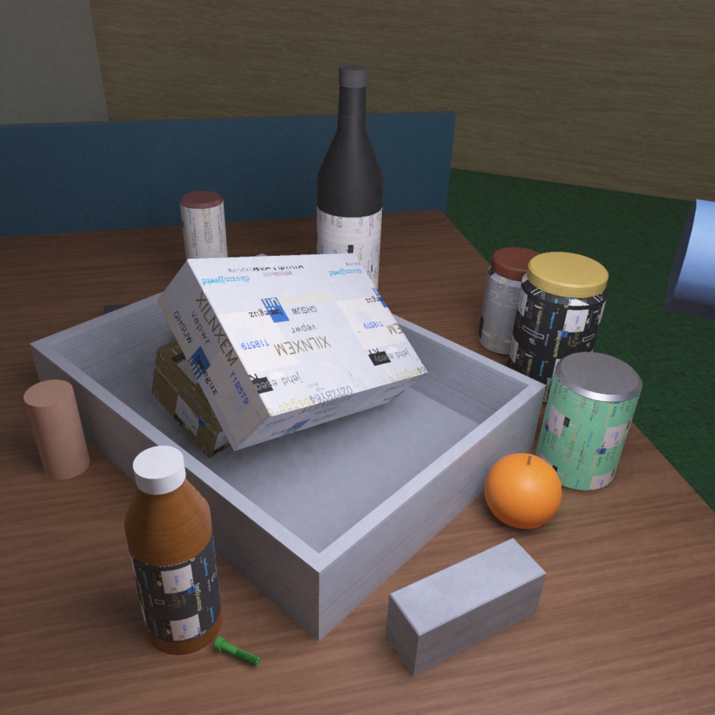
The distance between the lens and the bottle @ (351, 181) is 758 mm.
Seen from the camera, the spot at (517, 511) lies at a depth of 567 mm.
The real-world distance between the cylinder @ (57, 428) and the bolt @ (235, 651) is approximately 254 mm.
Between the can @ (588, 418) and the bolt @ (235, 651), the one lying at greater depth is the can.
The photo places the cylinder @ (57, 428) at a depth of 600 mm.
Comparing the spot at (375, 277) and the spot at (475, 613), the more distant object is the spot at (375, 277).
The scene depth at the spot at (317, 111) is 3518 mm.
